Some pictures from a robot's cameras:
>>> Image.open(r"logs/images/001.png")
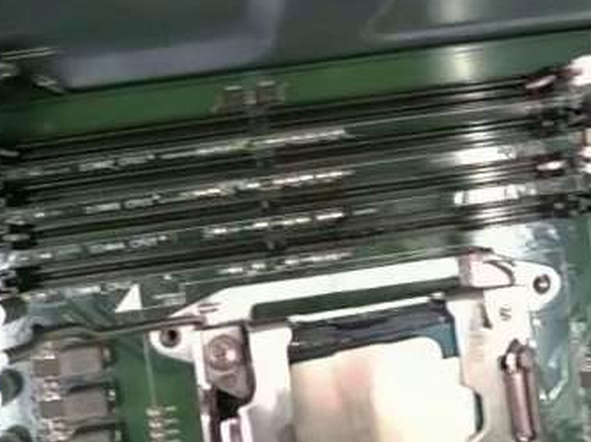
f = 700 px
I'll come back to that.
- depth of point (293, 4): 13.9 cm.
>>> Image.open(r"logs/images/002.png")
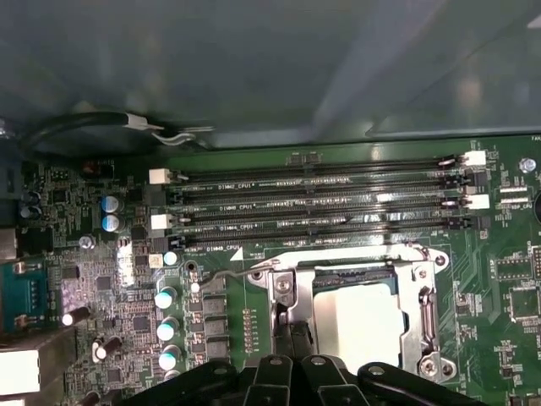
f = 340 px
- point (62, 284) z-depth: 16.4 cm.
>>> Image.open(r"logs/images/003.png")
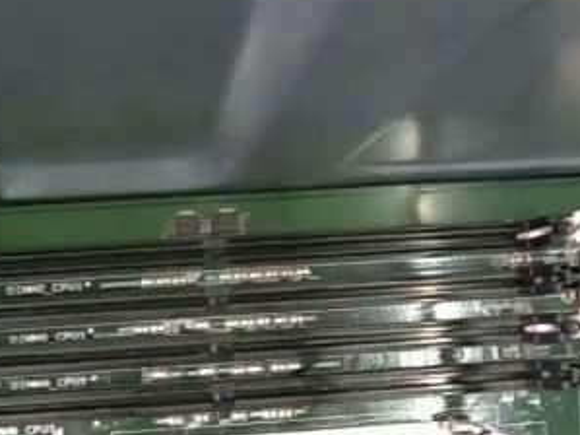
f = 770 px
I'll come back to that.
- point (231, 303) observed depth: 16.8 cm.
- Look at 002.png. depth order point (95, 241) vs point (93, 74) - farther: Point (95, 241).
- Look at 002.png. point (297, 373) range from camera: 11.2 cm.
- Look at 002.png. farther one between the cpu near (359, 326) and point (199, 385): The cpu near (359, 326).
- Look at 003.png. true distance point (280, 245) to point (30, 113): 6.6 cm.
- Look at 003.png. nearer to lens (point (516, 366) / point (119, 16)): Point (119, 16).
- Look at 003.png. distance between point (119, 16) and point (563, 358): 12.5 cm.
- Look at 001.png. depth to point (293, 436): 16.6 cm.
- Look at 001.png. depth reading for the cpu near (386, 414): 17.0 cm.
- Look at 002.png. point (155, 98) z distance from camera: 11.1 cm.
